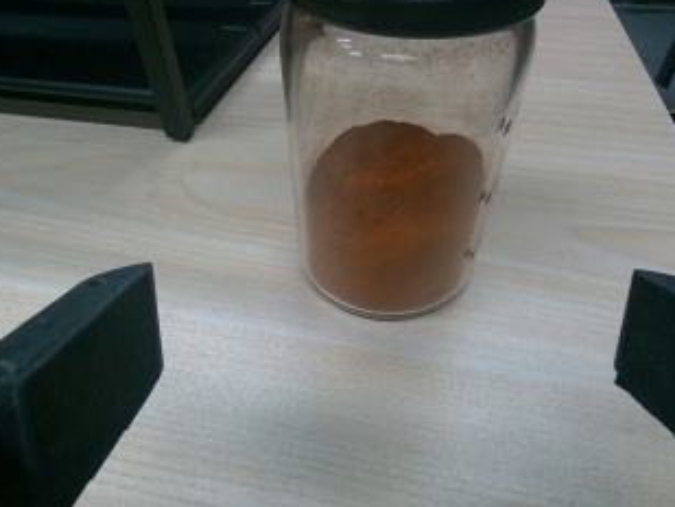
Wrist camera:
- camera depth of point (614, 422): 15 cm
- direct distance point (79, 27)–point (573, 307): 38 cm
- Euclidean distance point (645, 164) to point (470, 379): 18 cm
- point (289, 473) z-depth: 14 cm
